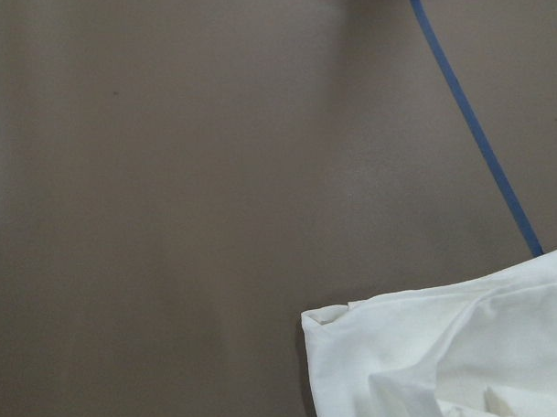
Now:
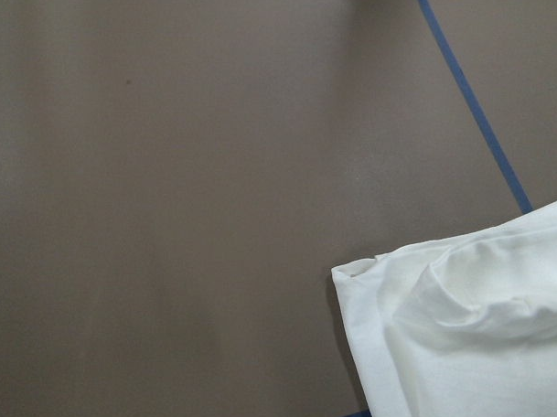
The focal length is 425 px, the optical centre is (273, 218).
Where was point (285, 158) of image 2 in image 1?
[275, 172]
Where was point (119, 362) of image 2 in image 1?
[102, 385]
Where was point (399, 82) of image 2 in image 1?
[392, 92]
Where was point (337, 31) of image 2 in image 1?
[329, 39]
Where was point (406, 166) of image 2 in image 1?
[399, 180]
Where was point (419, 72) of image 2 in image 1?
[413, 81]
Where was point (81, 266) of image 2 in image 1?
[65, 285]
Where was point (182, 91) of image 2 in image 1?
[170, 103]
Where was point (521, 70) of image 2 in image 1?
[518, 79]
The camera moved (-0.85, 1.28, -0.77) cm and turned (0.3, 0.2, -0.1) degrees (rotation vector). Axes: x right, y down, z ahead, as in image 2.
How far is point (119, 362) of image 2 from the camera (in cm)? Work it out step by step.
Match in image 1: (102, 385)
Lens distortion: small
Corrected for the turn = (102, 385) rotated by (-0.3, -0.2, 0.1) degrees = (100, 388)
Parallax in y = 388 - 362 = 26 px
Pixels from centre = 388 - 218 = 170 px
Depth = (focal length · move down - pixels from centre · move ahead) / parallax = (425 · 1.28 - 170 · (-0.77)) / 26 = (544 - (-130.9)) / 26 = 674.9 / 26 = 26.0 cm
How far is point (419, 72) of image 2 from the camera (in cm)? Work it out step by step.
Match in image 1: (413, 81)
Lens distortion: small
Corrected for the turn = (413, 81) rotated by (-0.3, -0.2, 0.1) degrees = (411, 84)
Parallax in y = 84 - 72 = 12 px
Pixels from centre = 84 - 218 = -134 px
Depth = (focal length · move down - pixels from centre · move ahead) / parallax = (425 · 1.28 - (-134) · (-0.77)) / 12 = (544 - 103.18) / 12 = 440.82 / 12 = 36.7 cm
